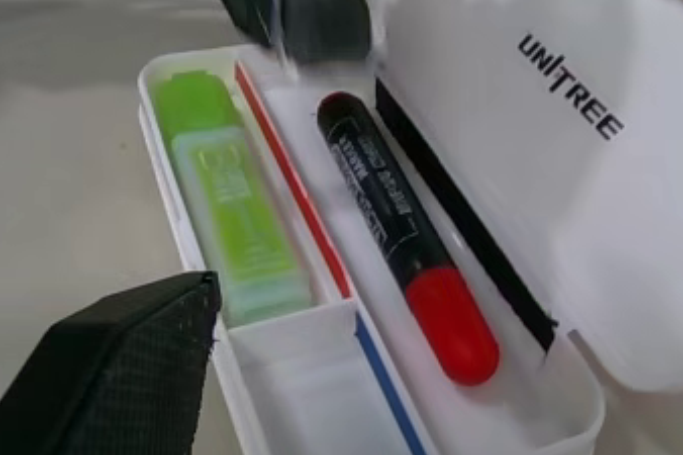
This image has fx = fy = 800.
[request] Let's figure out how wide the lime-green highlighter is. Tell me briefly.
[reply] roughly 2.3 cm
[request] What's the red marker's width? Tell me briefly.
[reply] Probably around 1.6 cm.
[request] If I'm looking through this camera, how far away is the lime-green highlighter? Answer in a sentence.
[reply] It's 23.0 cm away.
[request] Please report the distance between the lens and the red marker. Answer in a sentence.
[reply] It's 22.3 cm away.
